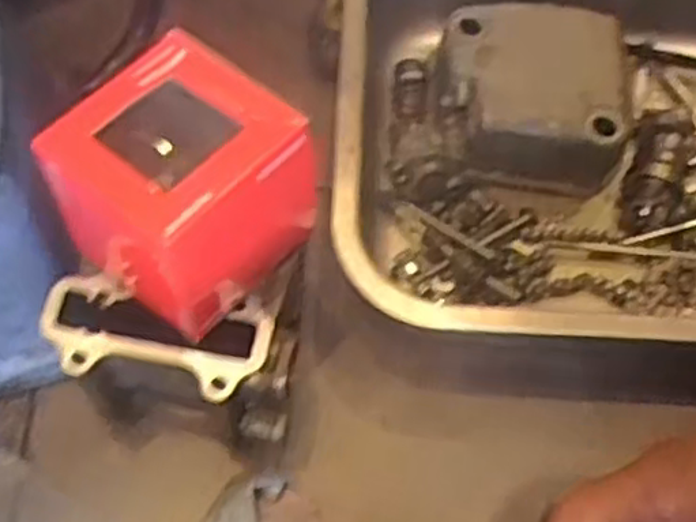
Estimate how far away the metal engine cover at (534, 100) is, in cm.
49.8
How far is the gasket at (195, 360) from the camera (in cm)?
37.3
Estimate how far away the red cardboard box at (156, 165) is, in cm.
35.5
